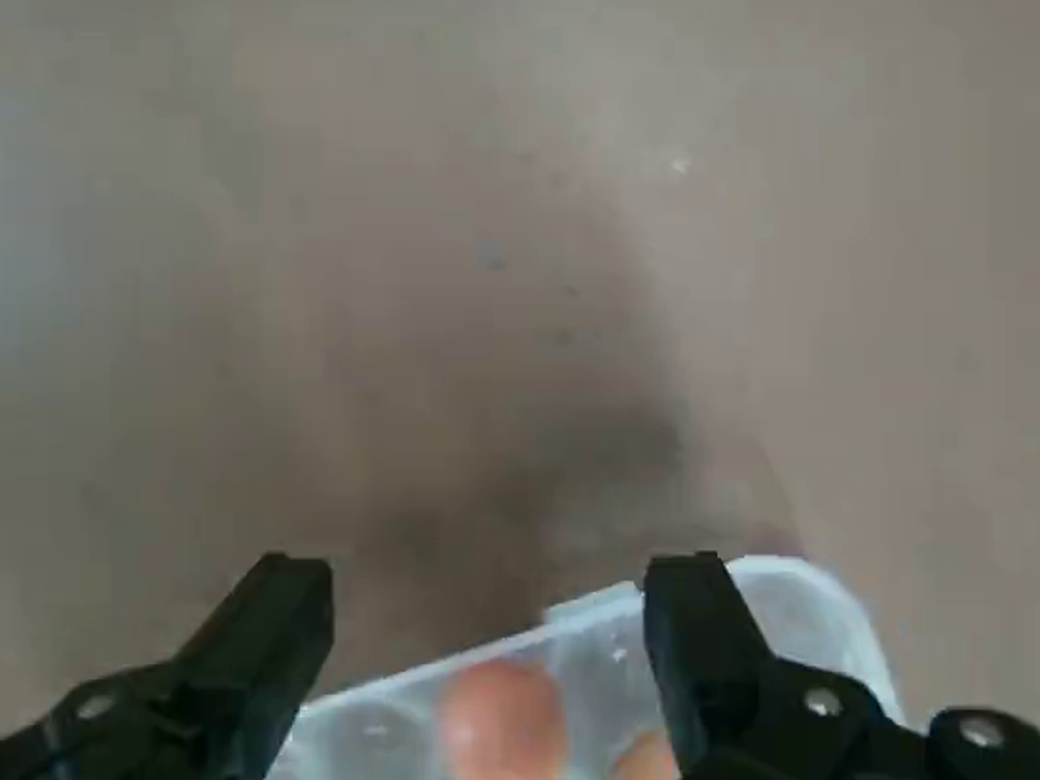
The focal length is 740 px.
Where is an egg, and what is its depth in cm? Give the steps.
Location: (503, 733)
Edges: (439, 723), (564, 723)
Size in pixels = 564 - 439 = 125 px
Real size ≈ 4.1 cm
Depth = focal length × real size / size in pixels = 740 × 4.1 / 125 = 24.3 cm
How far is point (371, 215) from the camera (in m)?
0.260
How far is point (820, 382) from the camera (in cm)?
25.8
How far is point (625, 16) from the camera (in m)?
0.247
